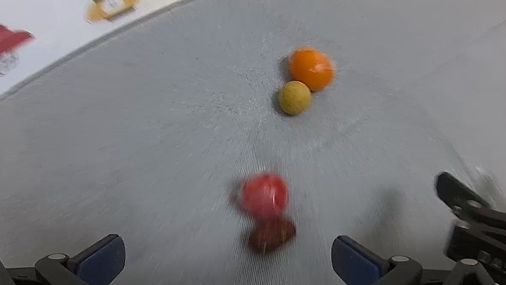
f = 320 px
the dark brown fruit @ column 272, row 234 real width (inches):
0.8
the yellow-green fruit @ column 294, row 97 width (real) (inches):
1.0
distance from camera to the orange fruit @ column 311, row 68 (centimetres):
24.0
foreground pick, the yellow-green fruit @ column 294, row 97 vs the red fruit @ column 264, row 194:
red fruit
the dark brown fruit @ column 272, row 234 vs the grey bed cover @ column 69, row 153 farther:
grey bed cover
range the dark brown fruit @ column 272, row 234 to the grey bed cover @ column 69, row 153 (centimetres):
16.2
